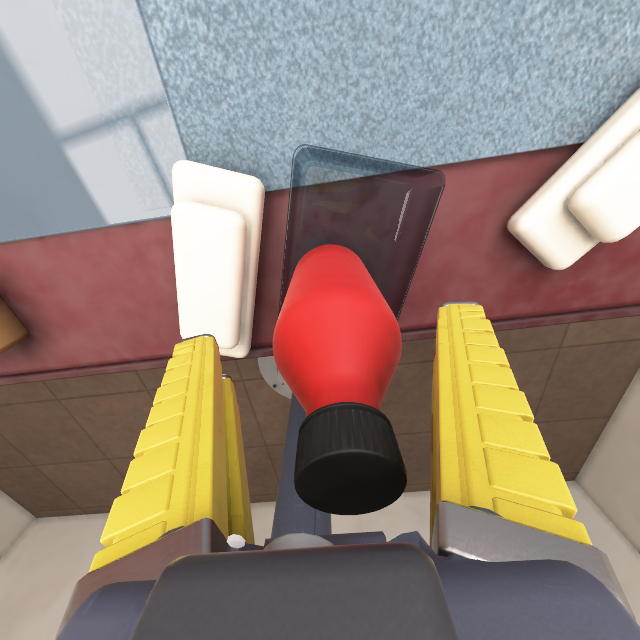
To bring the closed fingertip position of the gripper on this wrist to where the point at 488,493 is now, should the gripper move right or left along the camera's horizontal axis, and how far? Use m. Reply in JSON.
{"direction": "right", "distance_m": 0.031}

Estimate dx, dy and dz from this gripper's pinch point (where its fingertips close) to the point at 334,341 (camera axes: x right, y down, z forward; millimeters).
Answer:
(3, -7, -19)

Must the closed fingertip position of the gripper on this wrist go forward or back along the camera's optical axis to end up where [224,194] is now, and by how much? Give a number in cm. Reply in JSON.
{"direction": "forward", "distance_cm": 8.3}

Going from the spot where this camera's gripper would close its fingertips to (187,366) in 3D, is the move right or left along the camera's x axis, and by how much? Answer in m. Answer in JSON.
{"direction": "left", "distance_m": 0.064}

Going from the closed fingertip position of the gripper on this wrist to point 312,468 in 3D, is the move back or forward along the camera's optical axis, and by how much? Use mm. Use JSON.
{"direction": "back", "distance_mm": 61}

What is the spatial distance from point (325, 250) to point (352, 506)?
0.211 meters

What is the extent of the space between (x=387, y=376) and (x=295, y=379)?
0.165ft

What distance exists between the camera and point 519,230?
0.831ft

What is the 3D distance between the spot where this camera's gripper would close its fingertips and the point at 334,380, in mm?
33

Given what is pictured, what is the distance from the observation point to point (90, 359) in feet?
1.199

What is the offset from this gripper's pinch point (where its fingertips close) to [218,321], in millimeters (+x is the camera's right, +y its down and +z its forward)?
(-116, -16, 123)

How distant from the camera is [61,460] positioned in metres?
1.666

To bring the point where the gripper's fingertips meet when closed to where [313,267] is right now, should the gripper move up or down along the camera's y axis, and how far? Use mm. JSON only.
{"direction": "up", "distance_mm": 61}

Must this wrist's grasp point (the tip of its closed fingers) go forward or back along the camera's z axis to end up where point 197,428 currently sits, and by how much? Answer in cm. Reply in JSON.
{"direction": "back", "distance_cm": 6.7}

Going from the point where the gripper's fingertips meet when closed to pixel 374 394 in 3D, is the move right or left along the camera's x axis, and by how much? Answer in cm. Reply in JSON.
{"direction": "right", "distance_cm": 2.2}

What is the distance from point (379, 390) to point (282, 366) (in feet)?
0.195

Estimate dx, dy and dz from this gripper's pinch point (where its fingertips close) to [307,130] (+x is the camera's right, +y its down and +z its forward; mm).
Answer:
(-16, -199, 88)

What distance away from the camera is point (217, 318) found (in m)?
0.267

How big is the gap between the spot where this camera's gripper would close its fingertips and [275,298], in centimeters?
19.0

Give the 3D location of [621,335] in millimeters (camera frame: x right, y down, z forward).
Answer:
(1477, 76, 1194)
